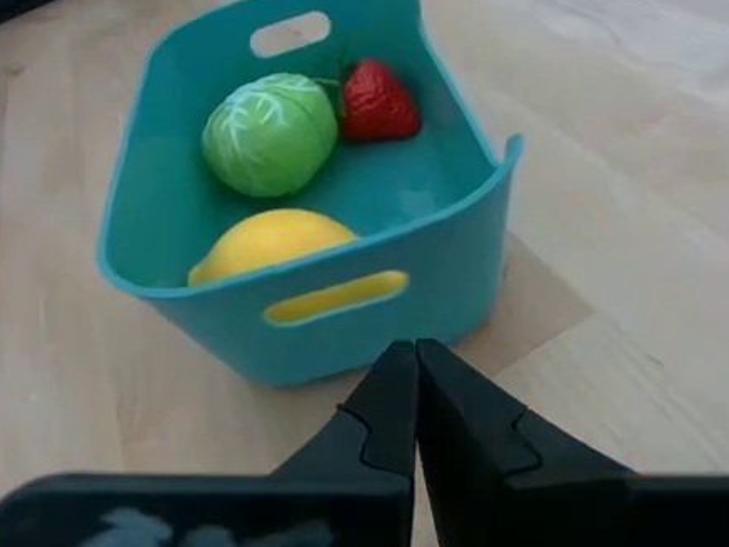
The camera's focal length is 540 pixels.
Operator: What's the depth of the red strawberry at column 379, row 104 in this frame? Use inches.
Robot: 8.4 in.
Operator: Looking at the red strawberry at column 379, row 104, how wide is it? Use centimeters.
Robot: 3.0 cm.
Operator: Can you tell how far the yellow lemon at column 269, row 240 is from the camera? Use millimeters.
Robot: 148 mm.
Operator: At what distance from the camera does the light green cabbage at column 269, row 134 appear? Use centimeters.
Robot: 19.1 cm.
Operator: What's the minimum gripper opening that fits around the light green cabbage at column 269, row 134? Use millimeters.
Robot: 51 mm.
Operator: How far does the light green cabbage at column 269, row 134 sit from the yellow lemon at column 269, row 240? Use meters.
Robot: 0.059 m.
